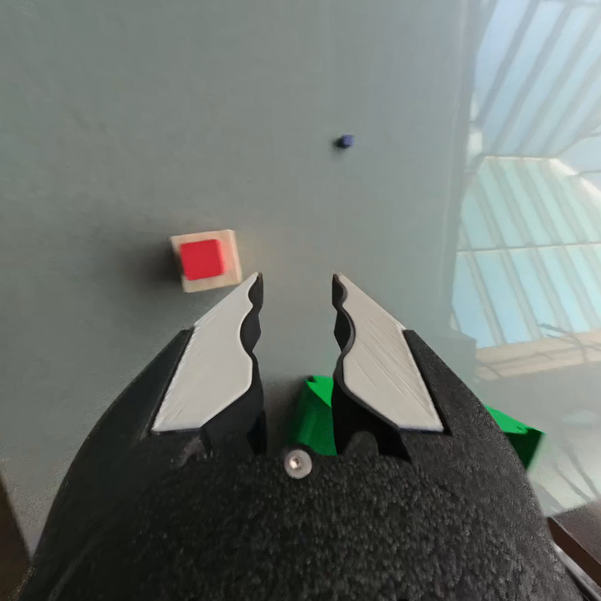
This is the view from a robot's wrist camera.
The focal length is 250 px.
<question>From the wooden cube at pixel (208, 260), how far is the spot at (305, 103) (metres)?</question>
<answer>0.202 m.</answer>
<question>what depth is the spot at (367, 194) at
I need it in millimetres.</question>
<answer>300 mm.</answer>
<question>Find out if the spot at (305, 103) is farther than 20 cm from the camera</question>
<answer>Yes.</answer>
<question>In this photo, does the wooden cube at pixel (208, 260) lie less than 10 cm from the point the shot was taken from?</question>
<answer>No.</answer>
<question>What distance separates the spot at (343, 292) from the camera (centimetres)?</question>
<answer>11.8 cm.</answer>
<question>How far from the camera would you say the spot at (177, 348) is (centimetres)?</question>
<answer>8.5 cm.</answer>
